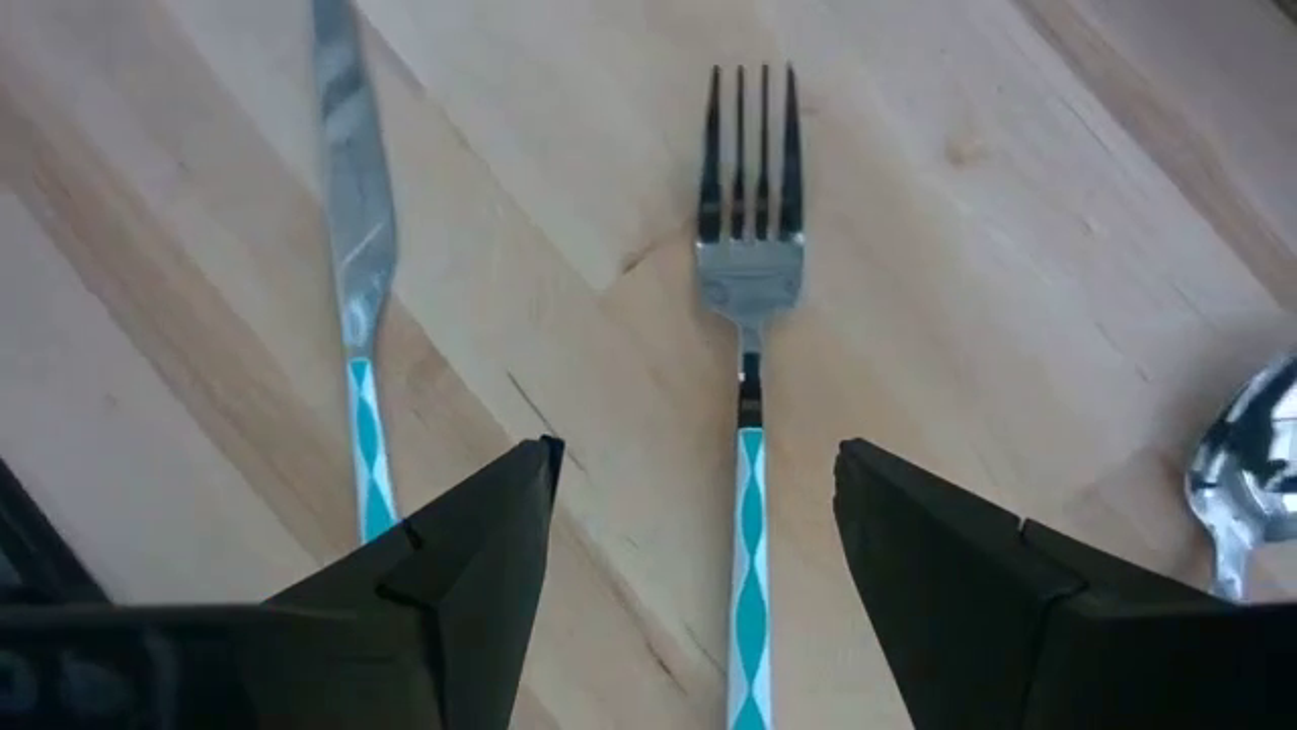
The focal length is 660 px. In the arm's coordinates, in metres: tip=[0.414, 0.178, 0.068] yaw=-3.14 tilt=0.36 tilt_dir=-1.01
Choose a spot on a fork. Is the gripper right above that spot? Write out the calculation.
Fork: at (746, 345)
Spot straight below the gripper: (738, 418)
Gap right in the image: about 0.002 m
Gap up in the image: about 0.020 m
Image right, in the arm's axes = (cos(yaw), sin(yaw)) = (cos(-3.14), sin(-3.14)) = (-1.000, -0.002)
Image up, in the arm's axes = (-sin(yaw), cos(yaw)) = (0.002, -1.000)
Move = gap right * image right + gap up * image up = 0.002 * (-1.000, -0.002) + 0.020 * (0.002, -1.000) = (-0.002, -0.020) m
Target = tip + move = (0.414, 0.178) + (-0.002, -0.020) = (0.412, 0.158) m
Length of the move = sqrt((-0.002)^2 + (-0.020)^2) = 0.02010 m
Lined up (within 0.02 m)? 0.02010 >= 0.02, so no
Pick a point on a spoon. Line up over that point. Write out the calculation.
Spoon: at (1247, 457)
Spot straight below the gripper: (738, 418)
Gap right in the image: about 0.121 m
Gap up in the image: about -0.005 m
Image right, in the arm's axes = (cos(yaw), sin(yaw)) = (cos(-3.14), sin(-3.14)) = (-1.000, -0.002)
Image up, in the arm's axes = (-sin(yaw), cos(yaw)) = (0.002, -1.000)
Move = gap right * image right + gap up * image up = 0.121 * (-1.000, -0.002) + (-0.005) * (0.002, -1.000) = (-0.121, 0.005) m
Target = tip + move = (0.414, 0.178) + (-0.121, 0.005) = (0.293, 0.183) m
Length of the move = sqrt((-0.121)^2 + 0.005^2) = 0.121 m
Lined up before the move (within 0.02 m)? 0.121 >= 0.02, so no
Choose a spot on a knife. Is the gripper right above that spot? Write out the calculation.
Knife: at (357, 264)
Spot straight below the gripper: (738, 418)
Gap right in the image: about -0.111 m
Gap up in the image: about 0.043 m
Image right, in the arm's axes = (cos(yaw), sin(yaw)) = (cos(-3.14), sin(-3.14)) = (-1.000, -0.002)
Image up, in the arm's axes = (-sin(yaw), cos(yaw)) = (0.002, -1.000)
Move = gap right * image right + gap up * image up = -0.111 * (-1.000, -0.002) + 0.043 * (0.002, -1.000) = (0.111, -0.043) m
Target = tip + move = (0.414, 0.178) + (0.111, -0.043) = (0.525, 0.135) m
Length of the move = sqrt(0.111^2 + (-0.043)^2) = 0.119 m
Lined up (within 0.02 m)? 0.119 >= 0.02, so no
